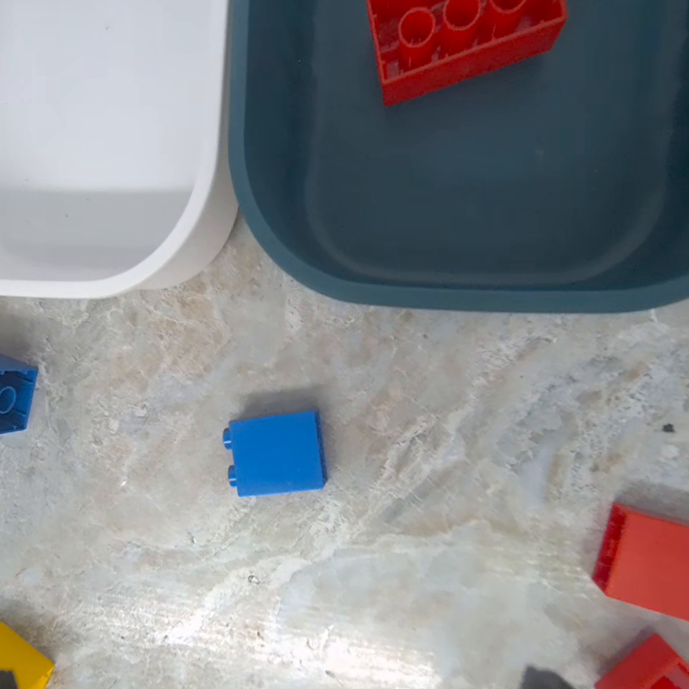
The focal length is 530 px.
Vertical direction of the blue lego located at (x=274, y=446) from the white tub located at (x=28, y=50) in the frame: down
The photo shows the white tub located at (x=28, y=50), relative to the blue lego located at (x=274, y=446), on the left.
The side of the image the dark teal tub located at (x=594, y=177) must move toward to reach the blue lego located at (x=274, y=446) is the left.
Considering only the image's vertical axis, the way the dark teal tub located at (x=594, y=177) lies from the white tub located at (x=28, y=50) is down.
